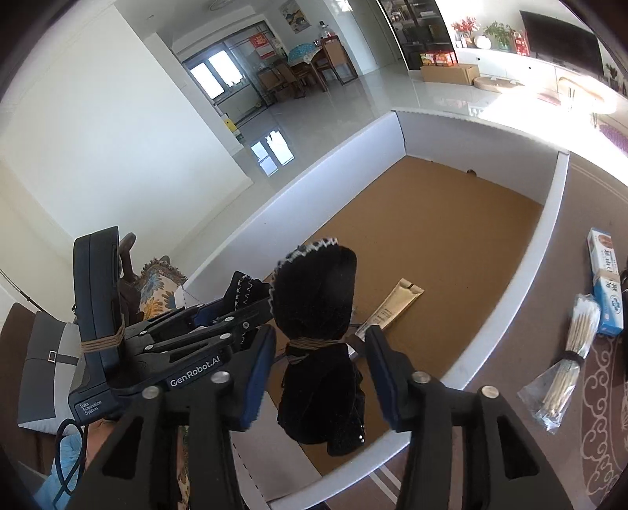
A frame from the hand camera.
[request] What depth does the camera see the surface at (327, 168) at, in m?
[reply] Close to 0.342m.
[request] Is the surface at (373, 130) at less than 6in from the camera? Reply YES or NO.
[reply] NO.
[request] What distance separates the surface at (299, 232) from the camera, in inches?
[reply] Roughly 14.7in.
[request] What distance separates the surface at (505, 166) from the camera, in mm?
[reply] It's roughly 240mm from the lens.
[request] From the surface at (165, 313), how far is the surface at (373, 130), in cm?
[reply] 39.0cm or so.
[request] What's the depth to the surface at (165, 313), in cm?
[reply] I'd estimate 19.3cm.
